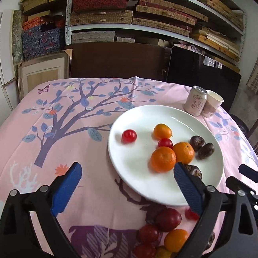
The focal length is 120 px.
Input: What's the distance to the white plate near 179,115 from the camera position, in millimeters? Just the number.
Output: 316
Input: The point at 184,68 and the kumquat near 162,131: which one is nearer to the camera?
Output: kumquat near 162,131
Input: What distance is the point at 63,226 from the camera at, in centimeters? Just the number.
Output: 12
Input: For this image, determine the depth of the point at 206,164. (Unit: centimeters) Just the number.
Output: 22
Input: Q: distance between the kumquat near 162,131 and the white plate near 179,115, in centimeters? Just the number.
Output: 11
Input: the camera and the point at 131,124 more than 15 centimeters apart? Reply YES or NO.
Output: YES
